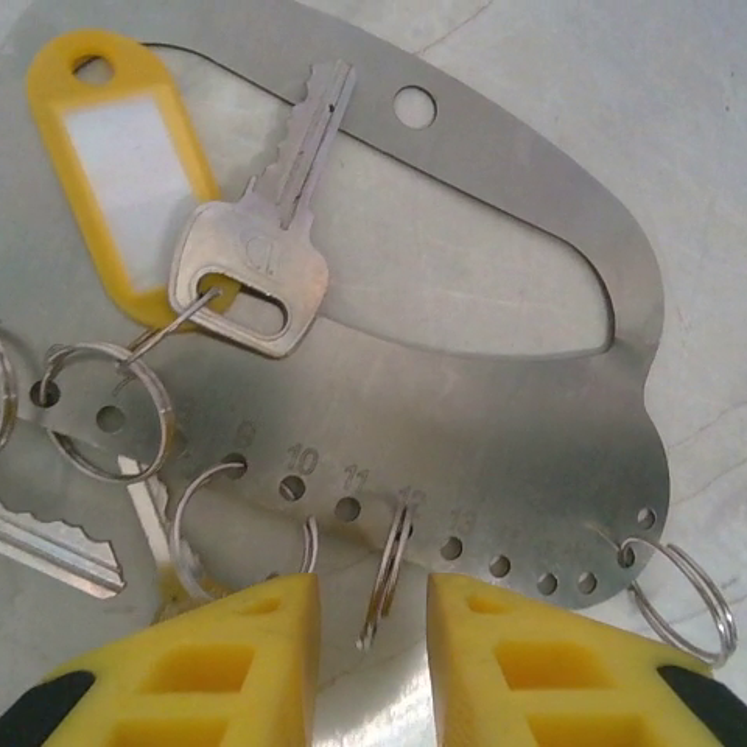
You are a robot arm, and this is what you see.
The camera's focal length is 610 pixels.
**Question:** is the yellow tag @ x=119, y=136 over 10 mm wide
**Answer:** yep

